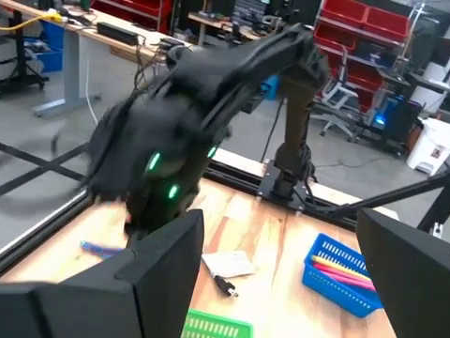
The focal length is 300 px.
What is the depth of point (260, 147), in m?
3.025
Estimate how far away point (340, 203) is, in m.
0.880
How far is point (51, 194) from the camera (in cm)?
173.4
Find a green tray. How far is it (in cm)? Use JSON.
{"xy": [200, 323], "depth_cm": 41.9}
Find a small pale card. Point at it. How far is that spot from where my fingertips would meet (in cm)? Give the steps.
Where the fingertips would meet: pixel (283, 224), depth ≈ 11.0 cm
Small pale card: pixel (229, 264), depth ≈ 56.9 cm
Ahead = object depth - fingertip depth = 56.9 - 11.0 = 45.9 cm
Right of the fingertips ≈ -6.0 cm
Down from the fingertips ≈ 15.4 cm
Straight-line distance = √(ahead² + right² + down²) = √(45.9² + (-6.0)² + 15.4²) = 48.8 cm
